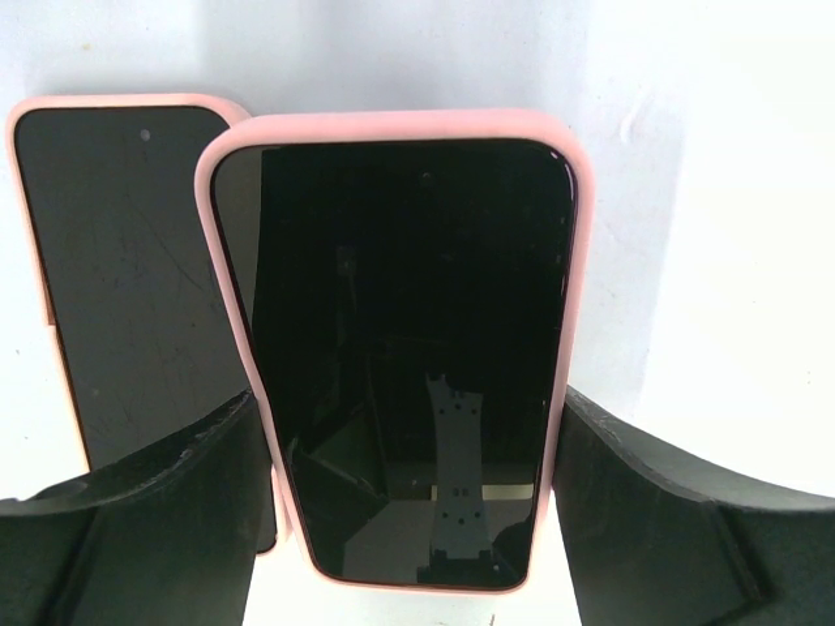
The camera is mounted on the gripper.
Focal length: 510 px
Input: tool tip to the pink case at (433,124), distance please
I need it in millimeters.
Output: 79
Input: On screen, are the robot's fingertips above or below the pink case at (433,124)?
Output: below
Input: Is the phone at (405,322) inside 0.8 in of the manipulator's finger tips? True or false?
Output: false
